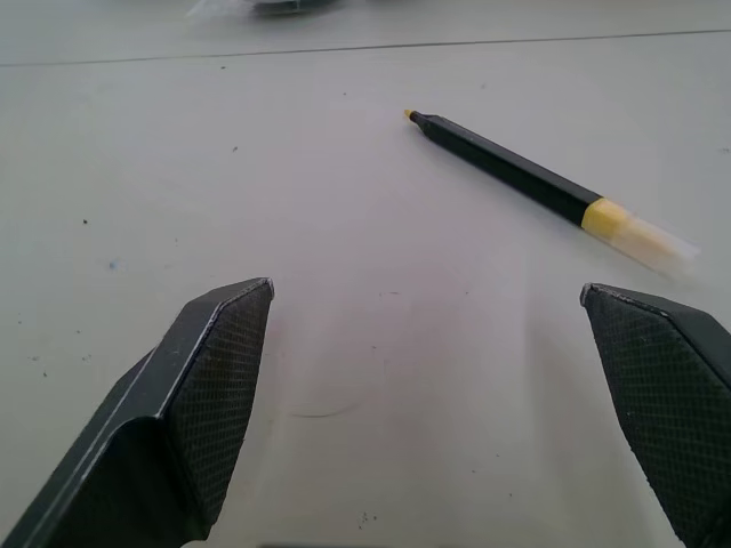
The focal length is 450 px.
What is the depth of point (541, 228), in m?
0.159
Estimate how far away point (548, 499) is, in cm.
9.8
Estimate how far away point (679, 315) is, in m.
0.072
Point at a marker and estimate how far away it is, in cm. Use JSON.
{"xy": [602, 217], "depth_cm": 15.1}
